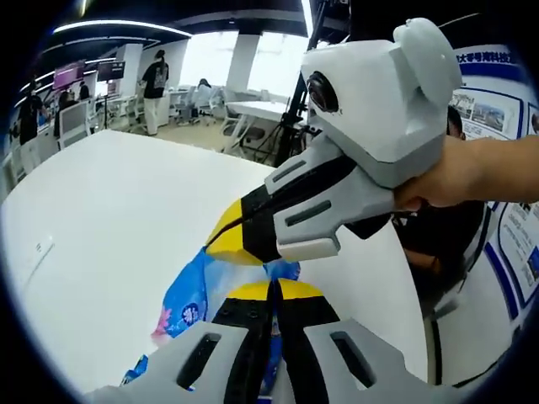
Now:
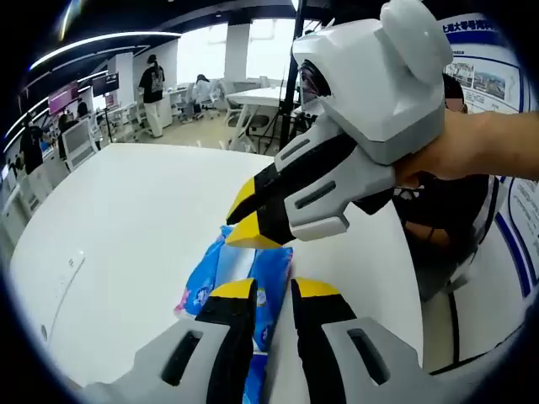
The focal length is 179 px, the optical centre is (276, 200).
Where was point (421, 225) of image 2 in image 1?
[413, 251]
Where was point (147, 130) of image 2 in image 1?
[143, 126]
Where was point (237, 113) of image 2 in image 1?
[234, 122]
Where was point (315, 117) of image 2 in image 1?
[318, 132]
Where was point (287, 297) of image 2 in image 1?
hidden
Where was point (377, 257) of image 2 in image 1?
[380, 280]
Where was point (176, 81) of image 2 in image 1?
[178, 81]
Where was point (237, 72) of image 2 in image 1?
[239, 82]
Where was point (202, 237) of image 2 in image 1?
[189, 243]
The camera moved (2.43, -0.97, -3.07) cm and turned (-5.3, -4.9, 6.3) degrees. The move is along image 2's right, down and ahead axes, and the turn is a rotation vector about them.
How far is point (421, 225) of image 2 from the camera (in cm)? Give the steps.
Match in image 1: (413, 251)
Lens distortion: too large to triangulate
Estimated depth ≈ 50.8 cm
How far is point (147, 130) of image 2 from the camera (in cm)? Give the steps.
Match in image 1: (143, 126)
Lens distortion: too large to triangulate
Estimated depth ≈ 262.6 cm
